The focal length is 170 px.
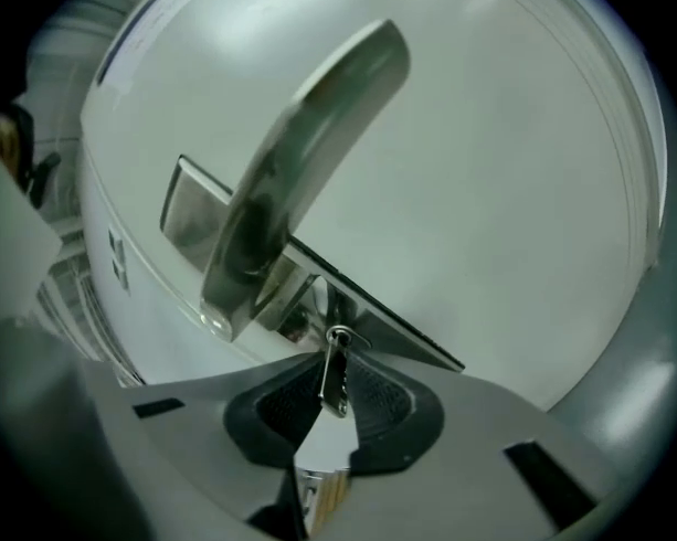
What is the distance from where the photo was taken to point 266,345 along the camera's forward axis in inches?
5.89

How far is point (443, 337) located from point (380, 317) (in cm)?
6.5

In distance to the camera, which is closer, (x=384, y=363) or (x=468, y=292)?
(x=384, y=363)

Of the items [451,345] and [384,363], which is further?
[451,345]

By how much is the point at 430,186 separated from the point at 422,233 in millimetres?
31

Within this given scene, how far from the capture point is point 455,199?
9.1 cm

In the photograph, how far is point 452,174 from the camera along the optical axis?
8.7 centimetres

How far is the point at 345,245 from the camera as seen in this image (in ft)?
0.361

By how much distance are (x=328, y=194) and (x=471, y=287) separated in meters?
0.125

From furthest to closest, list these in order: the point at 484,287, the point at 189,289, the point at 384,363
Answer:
the point at 189,289, the point at 484,287, the point at 384,363

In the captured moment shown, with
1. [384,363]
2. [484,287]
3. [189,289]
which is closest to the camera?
[384,363]

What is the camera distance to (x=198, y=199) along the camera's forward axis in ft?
0.321

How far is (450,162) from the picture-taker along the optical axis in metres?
0.084

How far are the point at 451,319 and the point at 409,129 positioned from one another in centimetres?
14.2

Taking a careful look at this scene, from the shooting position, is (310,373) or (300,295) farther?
(300,295)

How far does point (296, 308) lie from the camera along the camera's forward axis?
120 mm

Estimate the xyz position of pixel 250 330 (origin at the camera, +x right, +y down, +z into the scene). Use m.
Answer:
(-0.086, 0.059, 0.146)

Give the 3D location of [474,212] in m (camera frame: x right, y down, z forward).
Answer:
(0.092, -0.039, 0.092)

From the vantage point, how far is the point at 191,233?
0.108 metres

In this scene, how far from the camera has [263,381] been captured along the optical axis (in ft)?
0.201

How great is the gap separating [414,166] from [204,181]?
147 millimetres

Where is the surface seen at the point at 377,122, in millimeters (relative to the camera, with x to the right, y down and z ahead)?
(24, -91, 81)

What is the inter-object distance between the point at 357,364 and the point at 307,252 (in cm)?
7.9
